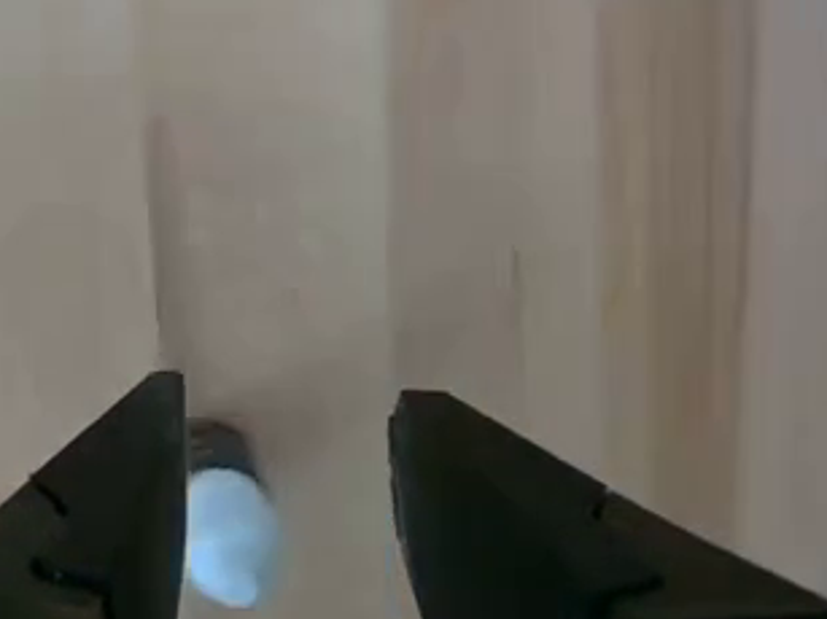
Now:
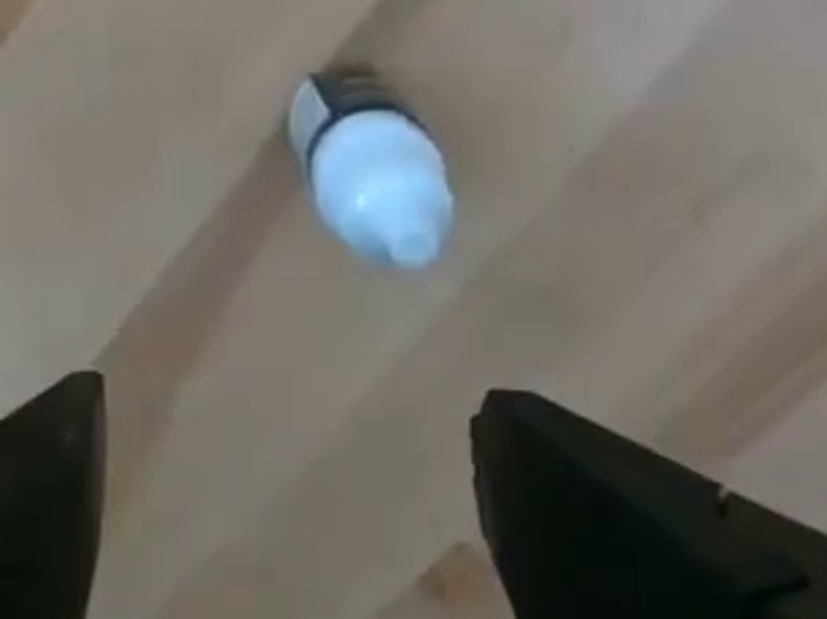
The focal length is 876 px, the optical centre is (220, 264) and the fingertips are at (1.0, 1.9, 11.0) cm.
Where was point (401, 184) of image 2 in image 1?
[212, 543]
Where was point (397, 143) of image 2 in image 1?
[213, 500]
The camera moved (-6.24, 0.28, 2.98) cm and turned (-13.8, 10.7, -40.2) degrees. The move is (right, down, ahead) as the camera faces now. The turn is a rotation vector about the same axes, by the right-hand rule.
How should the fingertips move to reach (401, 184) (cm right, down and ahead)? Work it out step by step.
Match in image 1: (212, 543)
Lens distortion: small
Corrected for the turn = (212, 543) rotated by (13.8, -10.7, 40.2) degrees = (-46, 219)
Disparity in x = -46 - 401 = -447 px
Pixels from centre = -46 - 220 = -266 px
Depth = (focal length * move right - pixels from centre * move ahead) / disparity = (876 * (-6.24) - (-266) * 2.98) / (-447) = (-5466.24 - (-792.68)) / (-447) = -4673.56 / (-447) = 10.5 cm
Right of the camera = (x - centre x) * depth / focal length = (401 - 220) * 10.5 / 876 = 2.2 cm
Down from the camera = (y - centre y) * depth / focal length = (184 - 264) * 10.5 / 876 = -1.0 cm
From the fingertips = (right, down, depth) - fingertips = (2.2, -1.0, 10.5) - (1.0, 1.9, 11.0) = (1.2, -2.9, -0.5) cm
If I closed now, would that point be between the fingertips? no
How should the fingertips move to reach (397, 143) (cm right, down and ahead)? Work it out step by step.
Match in image 1: (213, 500)
Lens distortion: small
Corrected for the turn = (213, 500) rotated by (13.8, -10.7, 40.2) degrees = (-19, 188)
Disparity in x = -19 - 397 = -416 px
Pixels from centre = -19 - 220 = -239 px
Depth = (focal length * move right - pixels from centre * move ahead) / disparity = (876 * (-6.24) - (-239) * 2.98) / (-416) = (-5466.24 - (-712.22)) / (-416) = -4754.02 / (-416) = 11.4 cm
Right of the camera = (x - centre x) * depth / focal length = (397 - 220) * 11.4 / 876 = 2.3 cm
Down from the camera = (y - centre y) * depth / focal length = (143 - 264) * 11.4 / 876 = -1.6 cm
From the fingertips = (right, down, depth) - fingertips = (2.3, -1.6, 11.4) - (1.0, 1.9, 11.0) = (1.3, -3.5, 0.4) cm
If I closed now, would that point be between the fingertips? no
